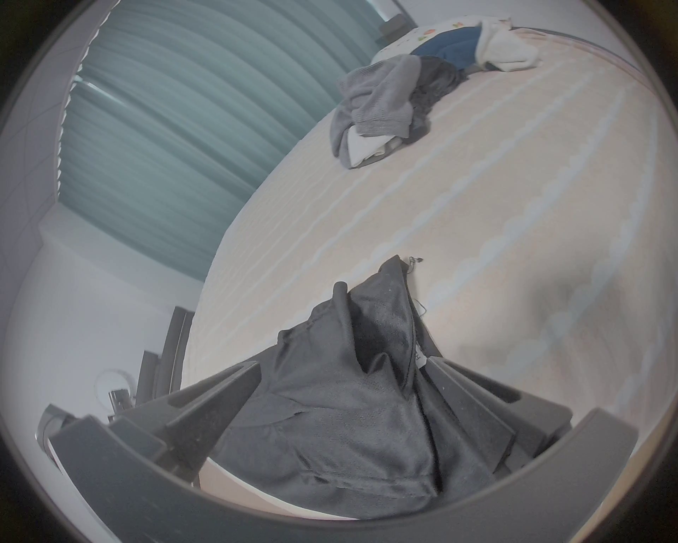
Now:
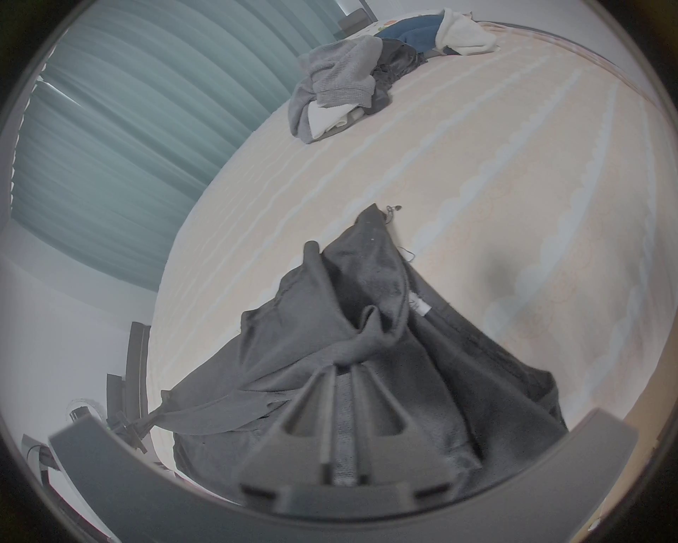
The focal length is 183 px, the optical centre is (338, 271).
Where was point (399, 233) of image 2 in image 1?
[417, 285]
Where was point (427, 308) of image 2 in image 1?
[425, 361]
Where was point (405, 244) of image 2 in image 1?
[420, 297]
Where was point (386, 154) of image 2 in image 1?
[418, 197]
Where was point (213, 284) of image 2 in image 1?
[256, 292]
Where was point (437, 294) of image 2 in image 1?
[437, 350]
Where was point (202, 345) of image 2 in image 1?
[241, 344]
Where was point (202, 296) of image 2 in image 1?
[246, 301]
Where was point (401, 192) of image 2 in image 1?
[425, 243]
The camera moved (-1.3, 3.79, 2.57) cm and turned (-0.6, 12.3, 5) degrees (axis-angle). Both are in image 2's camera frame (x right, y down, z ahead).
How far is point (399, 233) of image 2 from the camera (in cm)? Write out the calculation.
In image 1: (417, 285)
Lens distortion: small
Without the rotation = (417, 285) rotated by (0.6, -12.3, -5) degrees = (375, 277)
Shift in y = 277 - 233 = 44 px
Pixels from centre = 277 - 271 = 6 px
Depth = (focal length * move down - pixels from centre * move ahead) / shift = (183 * 3.79 - 6 * 2.57) / 44 = (693.57 - 15.42) / 44 = 678.15 / 44 = 15.4 cm
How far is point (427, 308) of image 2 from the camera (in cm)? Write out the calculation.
In image 1: (425, 361)
Lens distortion: too large to triangulate
Estimated depth: about 11.2 cm
